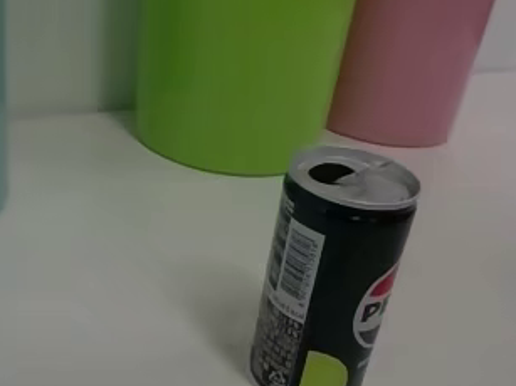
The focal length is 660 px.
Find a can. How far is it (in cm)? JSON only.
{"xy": [338, 242], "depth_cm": 24.4}
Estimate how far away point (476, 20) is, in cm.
53.7
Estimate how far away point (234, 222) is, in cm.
42.4
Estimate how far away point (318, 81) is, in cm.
46.8
